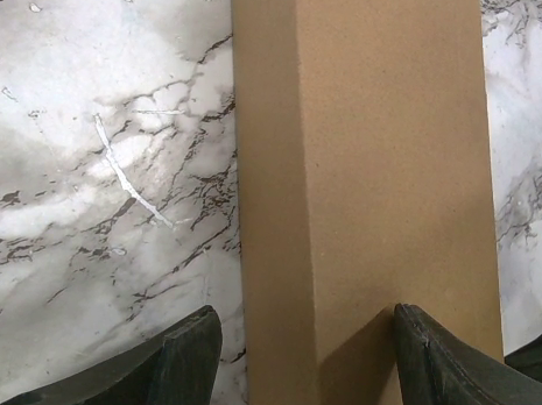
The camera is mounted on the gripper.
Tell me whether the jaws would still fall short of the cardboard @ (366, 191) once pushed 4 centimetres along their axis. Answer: No
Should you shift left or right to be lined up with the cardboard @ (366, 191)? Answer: Right
